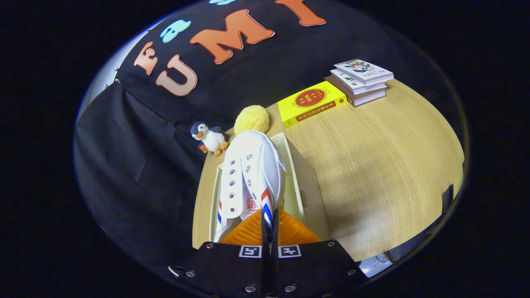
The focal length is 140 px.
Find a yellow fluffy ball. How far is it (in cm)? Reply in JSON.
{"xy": [253, 119], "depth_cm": 53.1}
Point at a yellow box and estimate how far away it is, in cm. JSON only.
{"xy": [321, 97], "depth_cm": 46.5}
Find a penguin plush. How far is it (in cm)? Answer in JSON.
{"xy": [212, 137], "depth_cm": 67.3}
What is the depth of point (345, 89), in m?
0.41
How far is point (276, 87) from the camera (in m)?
0.71
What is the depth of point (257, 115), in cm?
53.8
